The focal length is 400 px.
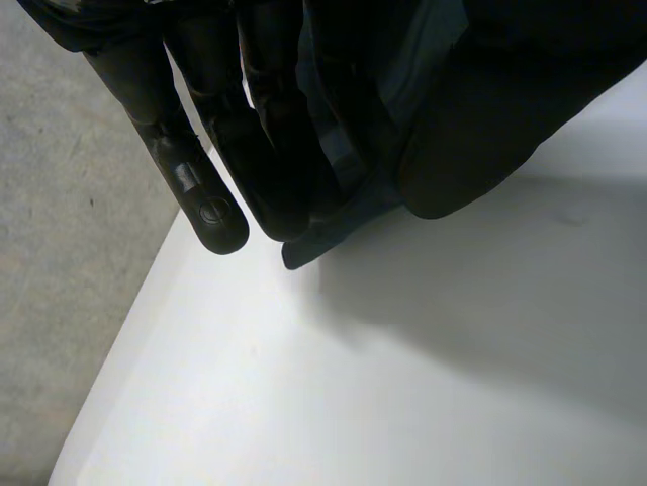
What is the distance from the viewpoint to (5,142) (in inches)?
17.74

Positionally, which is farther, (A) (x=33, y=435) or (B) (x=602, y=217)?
(A) (x=33, y=435)

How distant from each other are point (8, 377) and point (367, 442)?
49.8 centimetres

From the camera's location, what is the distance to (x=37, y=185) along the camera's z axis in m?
0.471

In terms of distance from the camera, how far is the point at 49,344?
1.628ft

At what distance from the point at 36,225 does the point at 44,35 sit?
22.1 centimetres

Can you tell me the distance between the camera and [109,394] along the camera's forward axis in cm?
44.3

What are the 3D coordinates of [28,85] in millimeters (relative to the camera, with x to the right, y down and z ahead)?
(-342, -186, 455)

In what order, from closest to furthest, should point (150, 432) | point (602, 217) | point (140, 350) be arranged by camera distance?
point (602, 217)
point (150, 432)
point (140, 350)

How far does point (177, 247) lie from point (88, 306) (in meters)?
0.149

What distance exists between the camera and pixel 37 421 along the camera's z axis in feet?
1.643

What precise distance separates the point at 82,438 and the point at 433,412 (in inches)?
17.65

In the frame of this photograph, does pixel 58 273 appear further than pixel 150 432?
Yes

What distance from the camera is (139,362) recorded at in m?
0.423

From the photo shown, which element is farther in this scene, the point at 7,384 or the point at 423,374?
the point at 7,384

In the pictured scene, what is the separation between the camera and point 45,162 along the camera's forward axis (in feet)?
1.549

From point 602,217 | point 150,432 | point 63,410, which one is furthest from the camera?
point 63,410

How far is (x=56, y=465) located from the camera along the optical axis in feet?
1.612

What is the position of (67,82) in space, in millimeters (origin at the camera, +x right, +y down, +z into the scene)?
(-310, -197, 473)

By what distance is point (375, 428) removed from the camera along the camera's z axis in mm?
200

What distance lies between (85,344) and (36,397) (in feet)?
0.268

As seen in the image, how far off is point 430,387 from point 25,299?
0.504 m

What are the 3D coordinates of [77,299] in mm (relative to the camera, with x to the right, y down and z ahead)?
(-318, 68, 506)
